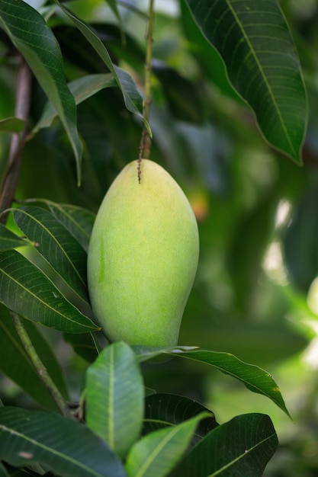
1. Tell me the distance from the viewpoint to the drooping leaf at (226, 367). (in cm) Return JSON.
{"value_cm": 68.5}
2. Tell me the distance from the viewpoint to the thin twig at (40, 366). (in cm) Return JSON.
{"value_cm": 68.2}
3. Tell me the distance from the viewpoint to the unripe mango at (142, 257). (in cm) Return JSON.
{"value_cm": 70.7}
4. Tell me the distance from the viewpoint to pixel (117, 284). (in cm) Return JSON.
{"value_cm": 70.8}
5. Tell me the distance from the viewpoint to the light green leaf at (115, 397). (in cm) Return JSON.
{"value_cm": 59.1}
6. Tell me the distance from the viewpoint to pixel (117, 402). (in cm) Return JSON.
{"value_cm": 59.0}
